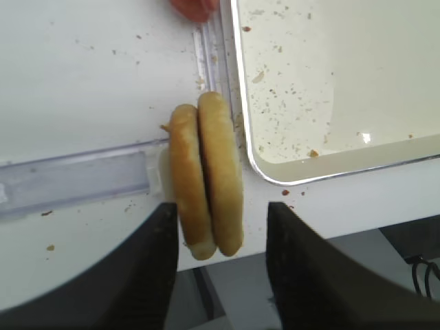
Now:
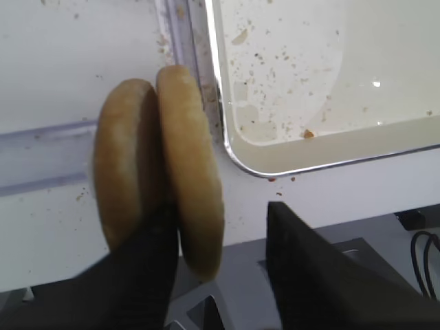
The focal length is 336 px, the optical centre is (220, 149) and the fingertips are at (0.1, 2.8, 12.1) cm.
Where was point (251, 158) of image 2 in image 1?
[269, 171]
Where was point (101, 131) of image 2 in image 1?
[173, 134]
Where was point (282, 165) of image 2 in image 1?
[294, 177]
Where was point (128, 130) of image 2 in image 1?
[193, 133]
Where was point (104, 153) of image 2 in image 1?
[178, 148]
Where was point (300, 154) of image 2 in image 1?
[308, 168]
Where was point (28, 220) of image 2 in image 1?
[84, 229]
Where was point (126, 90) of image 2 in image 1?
[186, 108]
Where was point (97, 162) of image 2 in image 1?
[173, 154]
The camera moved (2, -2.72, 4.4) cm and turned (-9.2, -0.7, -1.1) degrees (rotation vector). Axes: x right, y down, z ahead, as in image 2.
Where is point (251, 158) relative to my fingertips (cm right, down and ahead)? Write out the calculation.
In image 1: (269, 171)
Lens distortion: small
With the camera's turn undone = (269, 171) rotated by (9.2, 0.7, 1.1) degrees = (273, 118)
Disparity in y = 118 − 158 = -40 px
Pixels from centre = 118 − 149 = -31 px
Depth = (focal length × move down − pixels from centre × move ahead) / disparity = (336 × (-2.72) − (-31) × 4.4) / (-40) = (-913.92 − (-136.4)) / (-40) = -777.52 / (-40) = 19.4 cm
Right of the camera = (x − centre x) × depth / focal length = (251 − 220) × 19.4 / 336 = 1.8 cm
Down from the camera = (y − centre y) × depth / focal length = (158 − 149) × 19.4 / 336 = 0.5 cm
Offset = (right, down, depth) − fingertips = (1.8, 0.5, 19.4) − (0.1, 2.8, 12.1) = (1.7, -2.3, 7.3) cm
Is that point where the fingertips would close? no
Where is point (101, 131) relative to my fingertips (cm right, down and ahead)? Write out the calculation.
In image 1: (173, 134)
Lens distortion: small
With the camera's turn undone = (173, 134) rotated by (9.2, 0.7, 1.1) degrees = (177, 78)
Disparity in x = 177 − 101 = 76 px
Pixels from centre = 177 − 220 = -43 px
Depth = (focal length × move right − pixels from centre × move ahead) / disparity = (336 × 2 − (-43) × 4.4) / 76 = (672 − (-189.2)) / 76 = 861.2 / 76 = 11.3 cm
Right of the camera = (x − centre x) × depth / focal length = (101 − 220) × 11.3 / 336 = -4.0 cm
Down from the camera = (y − centre y) × depth / focal length = (131 − 149) × 11.3 / 336 = -0.6 cm
Offset = (right, down, depth) − fingertips = (-4.0, -0.6, 11.3) − (0.1, 2.8, 12.1) = (-4.1, -3.4, -0.8) cm
Is that point where the fingertips would close? no
